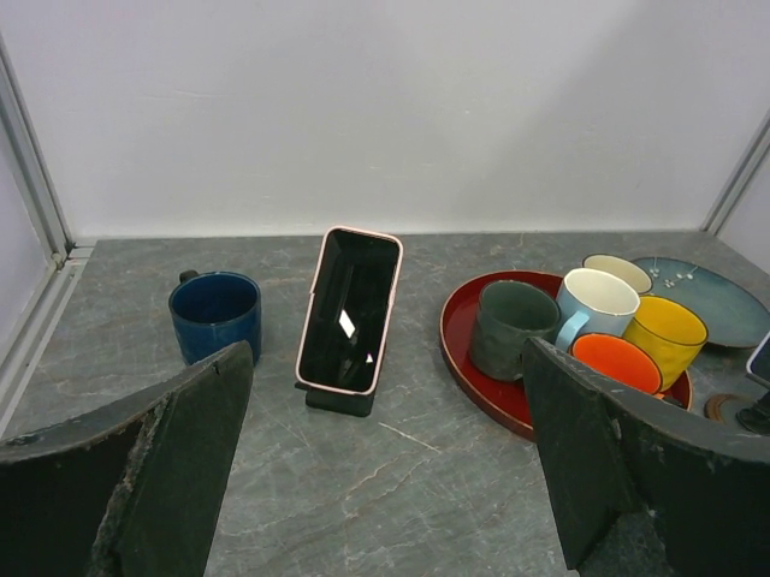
[request] In the camera view, does sliding the orange cup seen at <610, 355> toward the phone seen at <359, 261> mean moving it left or right?
[A] right
[B] left
[reply] B
[request] Reading the image from its left edge, does the dark grey cup seen at <517, 311> come later than the phone?
[A] no
[B] yes
[reply] B
